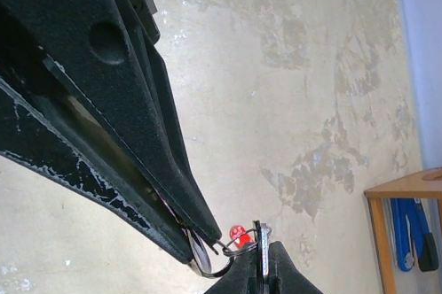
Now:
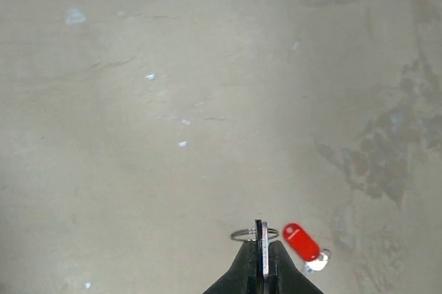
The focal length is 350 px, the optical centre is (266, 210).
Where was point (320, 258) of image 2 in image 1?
hidden
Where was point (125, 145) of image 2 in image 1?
hidden
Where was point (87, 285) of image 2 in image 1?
[67, 262]
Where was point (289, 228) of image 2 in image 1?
[235, 228]
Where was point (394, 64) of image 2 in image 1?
[319, 117]
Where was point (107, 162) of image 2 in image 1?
hidden
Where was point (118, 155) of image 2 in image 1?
hidden
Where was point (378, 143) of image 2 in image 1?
[303, 172]
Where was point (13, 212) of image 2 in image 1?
[7, 194]
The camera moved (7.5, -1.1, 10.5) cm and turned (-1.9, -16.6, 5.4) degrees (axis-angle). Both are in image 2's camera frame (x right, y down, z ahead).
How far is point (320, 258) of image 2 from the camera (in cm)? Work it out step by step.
Match in image 1: hidden, so can't triangulate
Depth ≈ 37.9 cm
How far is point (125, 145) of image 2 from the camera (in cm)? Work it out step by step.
Match in image 1: hidden, so can't triangulate
Depth ≈ 33.5 cm
